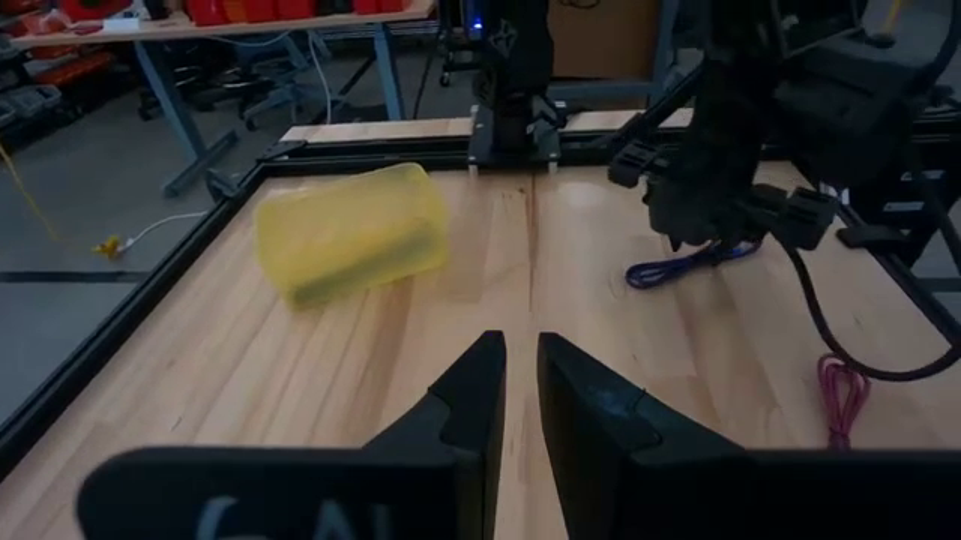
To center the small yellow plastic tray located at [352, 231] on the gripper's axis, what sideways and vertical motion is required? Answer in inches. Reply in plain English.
The in-plane displacement from the gripper axis to the small yellow plastic tray located at [352, 231] amounts to 5.8 inches to the left and 2.9 inches down.
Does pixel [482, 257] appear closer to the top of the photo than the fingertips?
Yes.
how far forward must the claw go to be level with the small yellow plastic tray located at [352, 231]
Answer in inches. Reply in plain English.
The axial distance from the jaws to the small yellow plastic tray located at [352, 231] is 15.4 inches.
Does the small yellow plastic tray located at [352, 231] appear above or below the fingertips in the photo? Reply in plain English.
In the photo, the small yellow plastic tray located at [352, 231] is above the fingertips.
